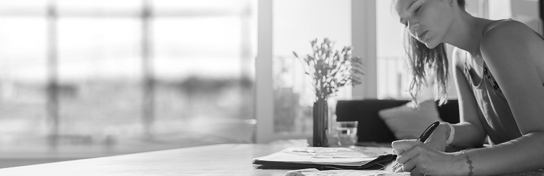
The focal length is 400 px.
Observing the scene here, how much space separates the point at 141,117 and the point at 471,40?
284cm

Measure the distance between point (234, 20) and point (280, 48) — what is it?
48 centimetres

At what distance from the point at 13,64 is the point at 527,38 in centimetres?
355

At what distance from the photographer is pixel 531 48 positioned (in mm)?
981

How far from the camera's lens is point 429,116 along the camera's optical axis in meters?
2.74

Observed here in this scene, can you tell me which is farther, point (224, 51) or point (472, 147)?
point (224, 51)

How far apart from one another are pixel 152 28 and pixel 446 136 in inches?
110

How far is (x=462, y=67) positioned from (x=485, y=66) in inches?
11.8

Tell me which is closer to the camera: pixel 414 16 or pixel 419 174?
pixel 419 174

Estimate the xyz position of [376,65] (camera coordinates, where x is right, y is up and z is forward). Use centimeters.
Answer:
(94, 20, 360)

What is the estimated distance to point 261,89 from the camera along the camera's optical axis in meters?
3.34

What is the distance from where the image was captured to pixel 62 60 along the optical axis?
333 cm

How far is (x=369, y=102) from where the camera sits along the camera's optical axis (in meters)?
2.68

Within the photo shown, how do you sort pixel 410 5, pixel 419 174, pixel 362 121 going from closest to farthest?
pixel 419 174
pixel 410 5
pixel 362 121

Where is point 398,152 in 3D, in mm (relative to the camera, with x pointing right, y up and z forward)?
(260, -133, 822)

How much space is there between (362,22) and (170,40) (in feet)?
5.67

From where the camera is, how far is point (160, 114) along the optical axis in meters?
3.47

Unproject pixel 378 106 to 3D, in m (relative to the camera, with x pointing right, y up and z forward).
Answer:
(0.71, -0.13, 2.69)

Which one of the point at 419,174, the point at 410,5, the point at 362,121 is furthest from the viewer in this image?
the point at 362,121

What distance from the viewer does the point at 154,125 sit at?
3.46m

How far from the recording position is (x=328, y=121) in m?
1.67

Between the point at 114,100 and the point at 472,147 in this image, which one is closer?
the point at 472,147

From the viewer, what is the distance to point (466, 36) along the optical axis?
1.24 meters
